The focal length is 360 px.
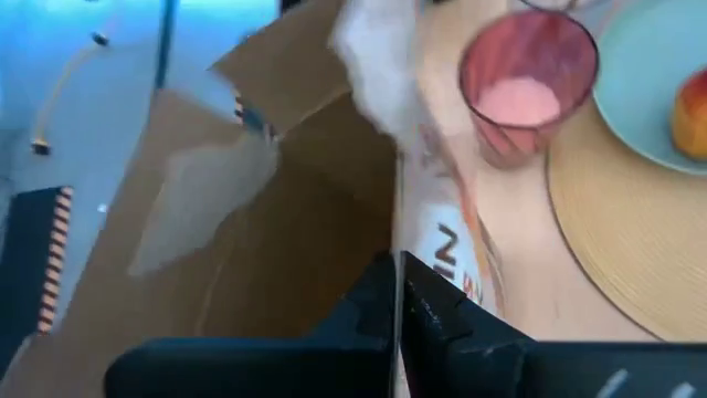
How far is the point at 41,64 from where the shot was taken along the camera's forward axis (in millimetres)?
2128

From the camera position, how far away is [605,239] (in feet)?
1.113

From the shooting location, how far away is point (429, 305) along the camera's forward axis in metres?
0.070

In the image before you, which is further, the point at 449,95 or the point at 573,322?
the point at 449,95

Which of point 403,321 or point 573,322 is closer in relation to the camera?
point 403,321

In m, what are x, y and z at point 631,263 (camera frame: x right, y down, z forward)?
(0.255, 0.056, 0.329)

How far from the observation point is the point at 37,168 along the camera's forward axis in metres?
1.961

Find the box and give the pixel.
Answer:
[394, 239]

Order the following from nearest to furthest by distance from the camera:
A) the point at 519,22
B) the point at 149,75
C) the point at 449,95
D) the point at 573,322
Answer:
the point at 519,22 → the point at 573,322 → the point at 449,95 → the point at 149,75

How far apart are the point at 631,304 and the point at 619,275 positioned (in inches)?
1.05

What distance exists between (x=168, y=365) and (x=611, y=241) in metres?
0.399

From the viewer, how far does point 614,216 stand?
13.38 inches

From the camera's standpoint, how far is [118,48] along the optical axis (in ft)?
6.301

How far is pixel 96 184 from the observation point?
70.37 inches

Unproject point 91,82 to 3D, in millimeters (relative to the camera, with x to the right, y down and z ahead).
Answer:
(-1462, -663, 1946)

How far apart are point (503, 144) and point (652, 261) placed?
0.624ft

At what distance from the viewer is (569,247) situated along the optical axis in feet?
1.152

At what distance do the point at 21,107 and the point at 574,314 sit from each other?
2905mm
